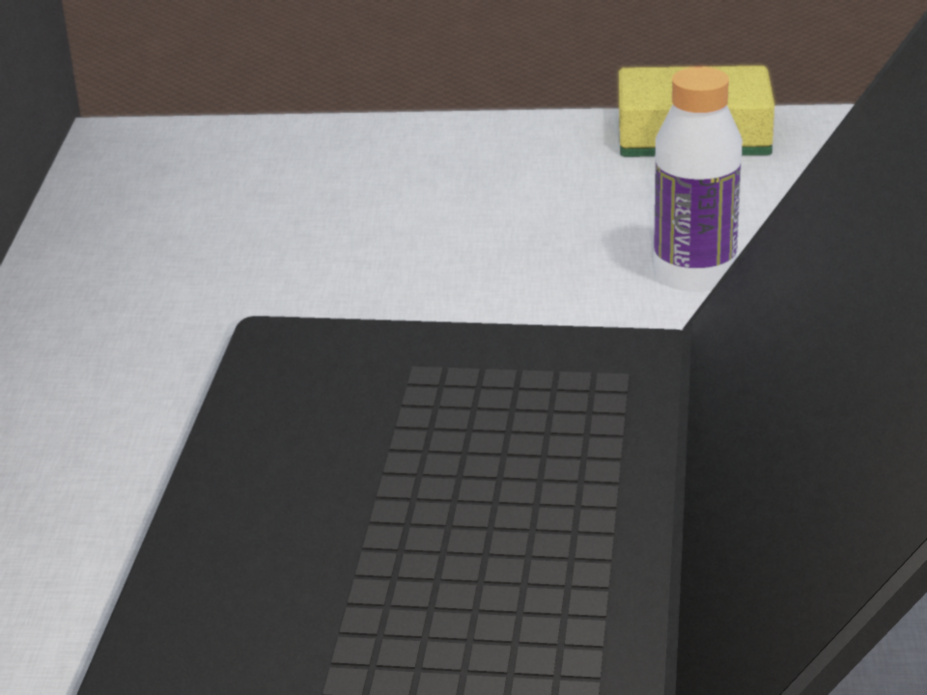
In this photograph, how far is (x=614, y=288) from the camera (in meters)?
1.045

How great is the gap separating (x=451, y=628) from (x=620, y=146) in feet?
1.562

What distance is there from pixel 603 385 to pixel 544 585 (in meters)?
0.157

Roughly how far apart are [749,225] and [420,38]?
2659 millimetres

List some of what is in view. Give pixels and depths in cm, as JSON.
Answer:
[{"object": "laptop", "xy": [570, 478], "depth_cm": 87.4}]

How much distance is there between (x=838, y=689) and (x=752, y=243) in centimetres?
26.3

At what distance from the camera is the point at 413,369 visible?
959mm

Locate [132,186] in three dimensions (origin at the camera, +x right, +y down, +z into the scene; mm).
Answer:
(-207, -101, 1174)

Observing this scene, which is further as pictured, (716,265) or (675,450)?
(716,265)

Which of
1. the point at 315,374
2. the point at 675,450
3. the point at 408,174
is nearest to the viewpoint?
the point at 675,450

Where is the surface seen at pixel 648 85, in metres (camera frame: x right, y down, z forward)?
(0.117, -0.166, 1.187)

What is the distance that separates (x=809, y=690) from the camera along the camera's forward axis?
0.635 m

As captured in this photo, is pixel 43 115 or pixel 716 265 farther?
pixel 43 115

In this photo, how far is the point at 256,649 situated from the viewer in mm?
783

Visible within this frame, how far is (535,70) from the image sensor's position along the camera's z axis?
353.6 cm

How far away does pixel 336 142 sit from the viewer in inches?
47.85

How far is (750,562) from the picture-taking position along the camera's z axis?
73.4cm

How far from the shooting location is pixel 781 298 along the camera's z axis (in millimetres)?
859
